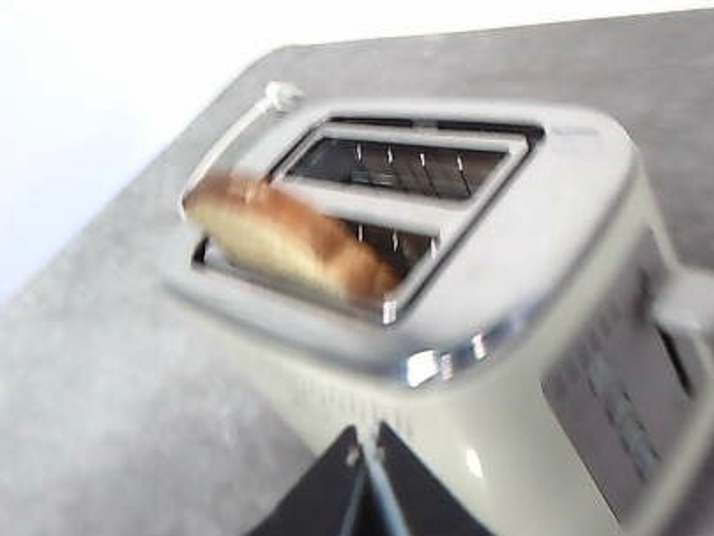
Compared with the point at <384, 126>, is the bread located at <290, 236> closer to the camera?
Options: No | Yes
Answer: Yes
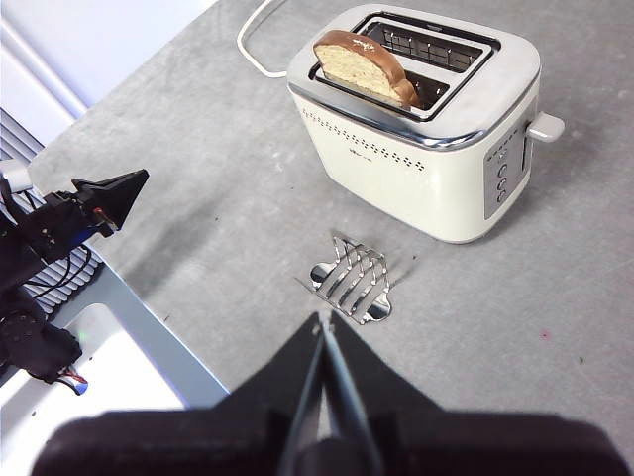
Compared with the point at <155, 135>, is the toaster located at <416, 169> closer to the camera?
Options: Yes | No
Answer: Yes
